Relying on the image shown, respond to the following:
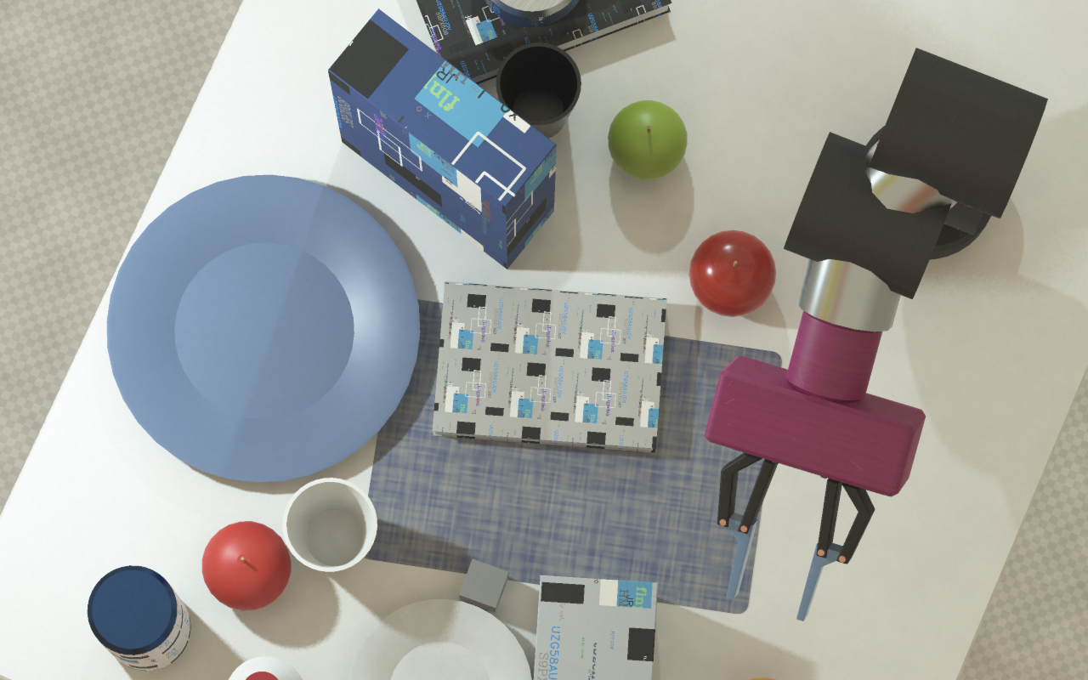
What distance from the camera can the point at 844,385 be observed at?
248.6cm

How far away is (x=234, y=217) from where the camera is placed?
290.5 cm

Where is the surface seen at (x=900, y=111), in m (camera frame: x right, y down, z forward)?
(0.229, -0.146, 2.401)

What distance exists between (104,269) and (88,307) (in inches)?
1.70

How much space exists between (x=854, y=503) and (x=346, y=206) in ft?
1.877

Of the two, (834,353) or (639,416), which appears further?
(639,416)

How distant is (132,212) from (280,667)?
1214 millimetres

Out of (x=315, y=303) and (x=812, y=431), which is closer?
(x=812, y=431)

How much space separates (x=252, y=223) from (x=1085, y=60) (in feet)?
2.189

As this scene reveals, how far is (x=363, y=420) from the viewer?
2.872 meters

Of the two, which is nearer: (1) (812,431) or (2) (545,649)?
(1) (812,431)

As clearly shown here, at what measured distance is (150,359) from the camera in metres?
2.884

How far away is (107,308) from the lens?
290.3cm

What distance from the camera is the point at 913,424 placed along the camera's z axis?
2485mm

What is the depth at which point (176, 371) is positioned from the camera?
2887 millimetres

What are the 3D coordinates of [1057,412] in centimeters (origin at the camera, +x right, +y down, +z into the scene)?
(39.7, 5.6, 289.2)

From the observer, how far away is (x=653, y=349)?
2.878 m
